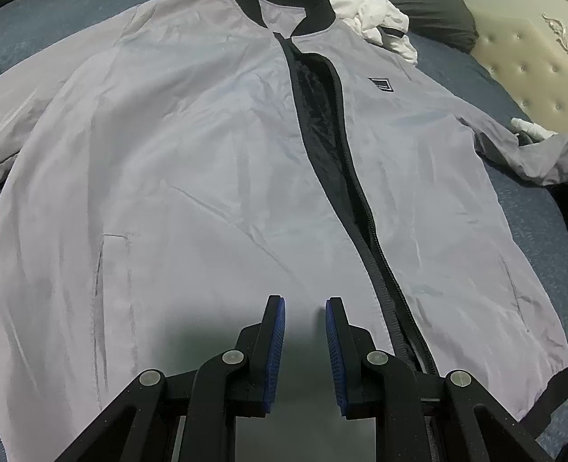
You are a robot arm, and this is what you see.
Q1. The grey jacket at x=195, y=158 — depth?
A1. 6.9 inches

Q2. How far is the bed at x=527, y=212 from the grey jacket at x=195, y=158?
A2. 18.6 inches

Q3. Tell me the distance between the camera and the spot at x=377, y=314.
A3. 6.0 inches

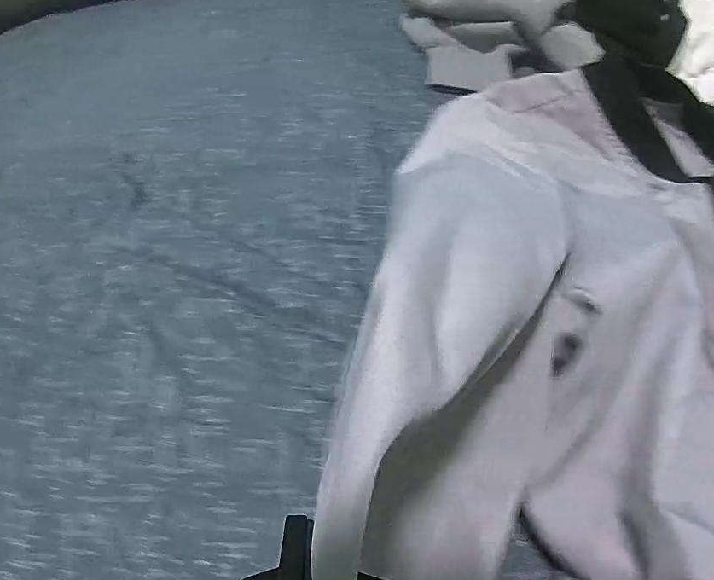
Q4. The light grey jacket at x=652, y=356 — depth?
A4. 8.1 inches

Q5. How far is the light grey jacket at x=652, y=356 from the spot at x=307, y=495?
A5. 6.3 inches

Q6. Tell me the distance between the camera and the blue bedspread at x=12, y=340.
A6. 9.9 inches

